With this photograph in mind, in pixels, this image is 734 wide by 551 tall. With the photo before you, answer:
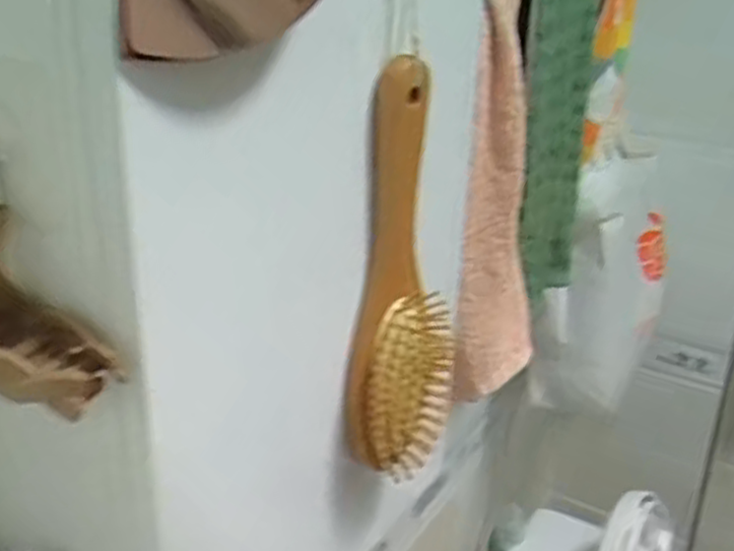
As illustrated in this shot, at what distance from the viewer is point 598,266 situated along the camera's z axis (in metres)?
0.93

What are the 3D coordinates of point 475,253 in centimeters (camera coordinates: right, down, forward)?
(7.7, -1.5, 55.6)

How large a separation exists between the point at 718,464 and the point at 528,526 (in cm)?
70.0

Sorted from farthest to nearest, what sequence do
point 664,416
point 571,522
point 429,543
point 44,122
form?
point 664,416, point 571,522, point 429,543, point 44,122

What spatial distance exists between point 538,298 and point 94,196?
67.4cm

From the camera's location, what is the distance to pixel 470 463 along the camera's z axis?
3.484 ft

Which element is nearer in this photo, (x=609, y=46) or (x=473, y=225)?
(x=473, y=225)

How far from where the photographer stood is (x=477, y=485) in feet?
3.67

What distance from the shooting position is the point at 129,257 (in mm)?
253

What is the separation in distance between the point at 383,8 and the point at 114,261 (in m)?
0.16

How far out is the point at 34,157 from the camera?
25.9cm

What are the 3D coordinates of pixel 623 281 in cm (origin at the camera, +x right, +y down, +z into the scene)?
(31.6, 0.7, 96.1)

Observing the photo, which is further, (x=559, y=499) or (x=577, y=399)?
(x=559, y=499)

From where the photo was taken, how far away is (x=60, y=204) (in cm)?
26.2

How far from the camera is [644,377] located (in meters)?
1.31

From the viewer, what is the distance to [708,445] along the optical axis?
1430mm

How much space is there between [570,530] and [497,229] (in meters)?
0.79

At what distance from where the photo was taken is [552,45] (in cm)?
71.3

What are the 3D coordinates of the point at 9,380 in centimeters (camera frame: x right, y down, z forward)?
(-11.2, 3.3, 25.2)

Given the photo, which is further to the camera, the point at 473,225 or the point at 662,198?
the point at 662,198

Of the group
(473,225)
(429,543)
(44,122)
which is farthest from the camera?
(429,543)

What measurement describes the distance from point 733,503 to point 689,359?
23.48 inches

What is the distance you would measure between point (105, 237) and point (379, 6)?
0.16 metres
